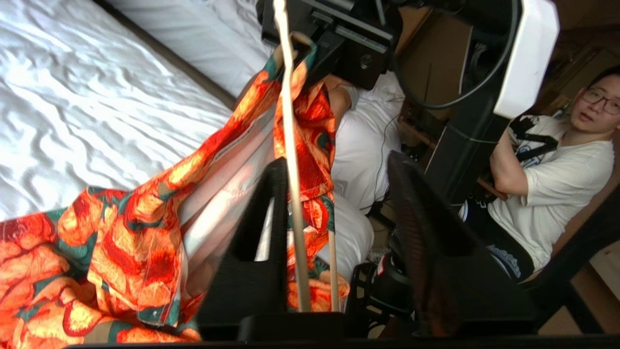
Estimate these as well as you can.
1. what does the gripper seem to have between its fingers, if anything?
looks like a thin, pale strip, but it's hard to tell if it's gripped
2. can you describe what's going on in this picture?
a dark gripper is in front of a brightly patterned piece of fabric, with a wrinkled white sheet on the left. some black robot-like equipment with cables is near the top. on the right, someone in glasses and a white top is sitting with their arms folded.
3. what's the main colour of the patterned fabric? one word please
orange
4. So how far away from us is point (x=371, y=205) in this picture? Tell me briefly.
The camera's distance to point (x=371, y=205) comes out to 1.57 m.
